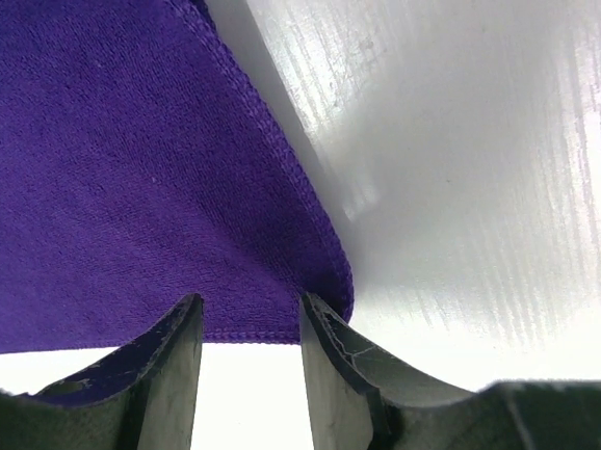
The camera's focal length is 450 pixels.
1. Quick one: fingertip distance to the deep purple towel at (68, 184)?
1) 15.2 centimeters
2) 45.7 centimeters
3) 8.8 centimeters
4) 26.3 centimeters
3
